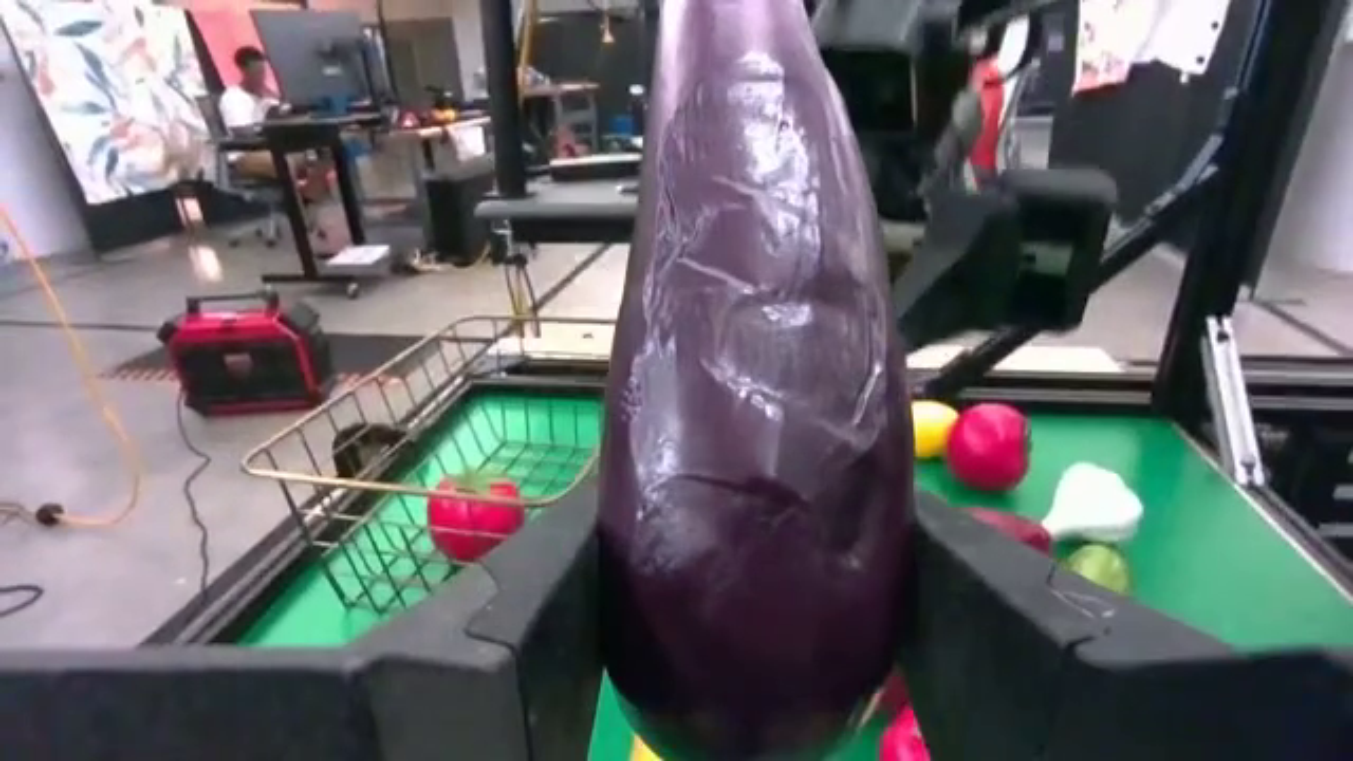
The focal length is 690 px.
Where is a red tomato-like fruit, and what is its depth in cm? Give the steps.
Location: (988, 436)
Edge pixels: (988, 404), (988, 491)
Apparent span = 491 - 404 = 87 px
Actual span ≈ 7.0 cm
Depth = focal length · actual span / apparent span = 690 · 7.0 / 87 = 55.5 cm
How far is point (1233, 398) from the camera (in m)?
0.59
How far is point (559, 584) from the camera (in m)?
0.07
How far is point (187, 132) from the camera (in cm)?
491.7
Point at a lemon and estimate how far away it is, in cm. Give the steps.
Location: (933, 415)
Edge pixels: (934, 402), (934, 457)
Apparent span = 457 - 402 = 55 px
Actual span ≈ 4.9 cm
Depth = focal length · actual span / apparent span = 690 · 4.9 / 55 = 61.5 cm
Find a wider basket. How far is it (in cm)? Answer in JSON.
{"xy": [425, 423], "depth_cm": 68.7}
